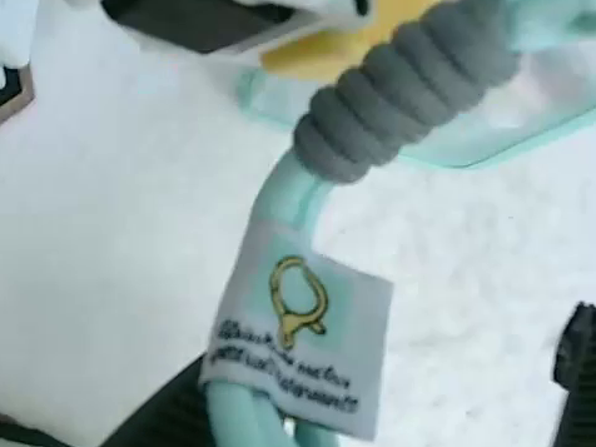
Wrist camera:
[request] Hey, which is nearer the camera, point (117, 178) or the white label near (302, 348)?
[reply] the white label near (302, 348)
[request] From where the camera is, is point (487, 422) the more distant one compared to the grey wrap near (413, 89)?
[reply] yes
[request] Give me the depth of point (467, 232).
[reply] 30.7 cm
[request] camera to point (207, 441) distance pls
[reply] 9.1 cm
